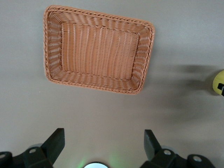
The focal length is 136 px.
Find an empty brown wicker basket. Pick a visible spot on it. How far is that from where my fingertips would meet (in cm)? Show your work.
Where the fingertips would meet: at (104, 136), depth: about 16.4 cm
Empty brown wicker basket: at (98, 15), depth: about 40.7 cm
Ahead = object depth - fingertip depth = 40.7 - 16.4 = 24.3 cm
Right of the fingertips: about -3.5 cm
Down from the fingertips: about -27.2 cm
Distance = sqrt(ahead^2 + right^2 + down^2) = sqrt(24.3^2 + (-3.5)^2 + (-27.2)^2) = 36.6 cm
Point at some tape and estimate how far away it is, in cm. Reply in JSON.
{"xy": [218, 82], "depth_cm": 51.5}
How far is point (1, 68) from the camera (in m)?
0.519
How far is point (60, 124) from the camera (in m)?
0.606
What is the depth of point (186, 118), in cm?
59.8
